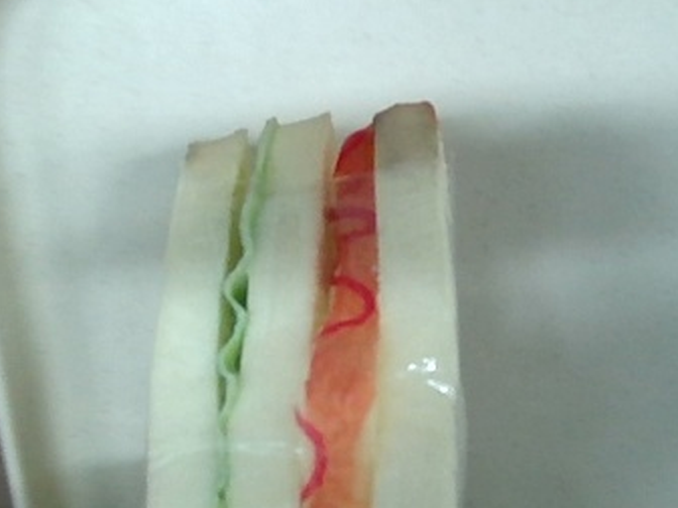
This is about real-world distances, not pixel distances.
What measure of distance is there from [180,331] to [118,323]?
0.057 meters

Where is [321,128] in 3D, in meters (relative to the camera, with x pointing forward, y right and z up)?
(0.147, -0.003, 0.023)

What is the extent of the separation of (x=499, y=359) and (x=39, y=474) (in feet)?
0.371

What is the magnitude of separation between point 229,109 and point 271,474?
0.272 feet

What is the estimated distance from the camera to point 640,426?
0.187 m

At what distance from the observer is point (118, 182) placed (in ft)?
0.563

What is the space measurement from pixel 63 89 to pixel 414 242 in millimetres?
87

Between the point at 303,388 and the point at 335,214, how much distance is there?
31 mm

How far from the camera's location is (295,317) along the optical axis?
125mm

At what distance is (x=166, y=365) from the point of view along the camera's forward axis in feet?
0.413

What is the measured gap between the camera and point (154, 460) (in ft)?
0.398

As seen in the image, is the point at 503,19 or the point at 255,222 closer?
the point at 255,222

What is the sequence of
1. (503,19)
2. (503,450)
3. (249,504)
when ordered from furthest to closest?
(503,450) > (503,19) > (249,504)

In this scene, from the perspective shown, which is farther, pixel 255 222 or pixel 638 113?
pixel 638 113

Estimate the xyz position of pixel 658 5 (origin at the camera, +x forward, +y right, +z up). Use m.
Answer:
(0.164, 0.068, 0.053)

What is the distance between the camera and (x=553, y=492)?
0.191 m

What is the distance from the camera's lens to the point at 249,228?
0.441ft

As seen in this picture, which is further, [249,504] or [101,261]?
[101,261]

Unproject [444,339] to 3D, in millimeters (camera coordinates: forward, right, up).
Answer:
(118, 16, -13)

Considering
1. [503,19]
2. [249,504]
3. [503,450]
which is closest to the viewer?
[249,504]

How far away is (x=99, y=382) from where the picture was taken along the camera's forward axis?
0.598 feet

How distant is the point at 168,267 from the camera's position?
0.134 metres

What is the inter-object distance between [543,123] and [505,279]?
36mm
